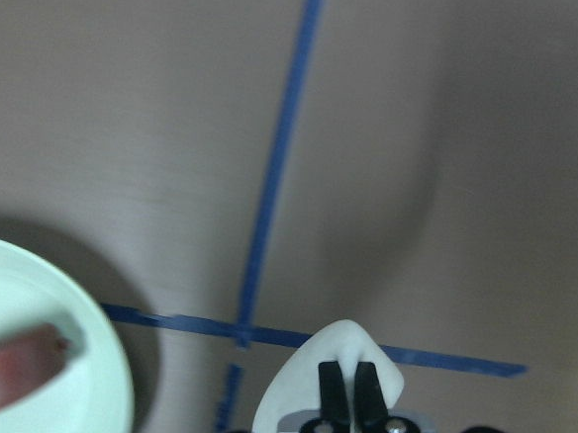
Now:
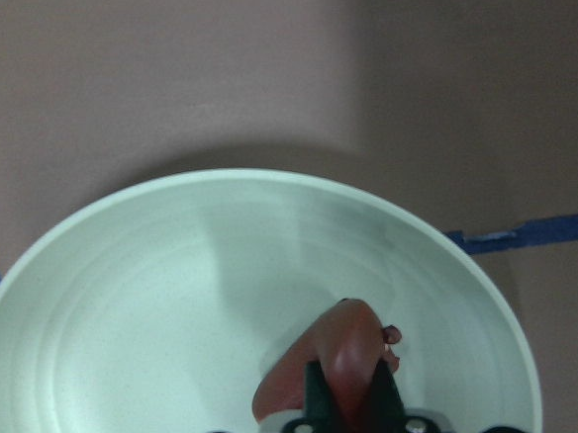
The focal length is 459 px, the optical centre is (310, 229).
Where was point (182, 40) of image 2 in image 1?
[82, 185]
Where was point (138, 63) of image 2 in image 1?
[53, 190]
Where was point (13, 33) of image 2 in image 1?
out of view
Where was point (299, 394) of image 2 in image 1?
on the gripper
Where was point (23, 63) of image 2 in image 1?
out of view
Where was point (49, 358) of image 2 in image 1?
out of view
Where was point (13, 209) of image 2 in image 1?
out of view
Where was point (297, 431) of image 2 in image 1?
on the gripper
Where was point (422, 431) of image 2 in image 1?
on the gripper
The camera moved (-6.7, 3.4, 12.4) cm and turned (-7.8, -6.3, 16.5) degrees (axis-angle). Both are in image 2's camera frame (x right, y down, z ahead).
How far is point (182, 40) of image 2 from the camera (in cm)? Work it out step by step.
In image 1: (82, 185)
Lens distortion: small
Without the rotation = (82, 185) rotated by (7.8, 6.3, -16.5) degrees = (127, 183)
Disparity in y = 183 - 40 = 143 px
Pixels from centre = 183 - 229 = -46 px
Depth = (focal length * move down - pixels from centre * move ahead) / disparity = (459 * 3.4 - (-46) * 12.4) / 143 = (1560.6 - (-570.4)) / 143 = 2131 / 143 = 14.9 cm
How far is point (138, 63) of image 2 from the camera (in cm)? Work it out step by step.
In image 1: (53, 190)
Lens distortion: small
Without the rotation = (53, 190) rotated by (7.8, 6.3, -16.5) degrees = (104, 196)
Disparity in y = 196 - 63 = 133 px
Pixels from centre = 196 - 229 = -33 px
Depth = (focal length * move down - pixels from centre * move ahead) / disparity = (459 * 3.4 - (-33) * 12.4) / 133 = (1560.6 - (-409.2)) / 133 = 1969.8 / 133 = 14.8 cm
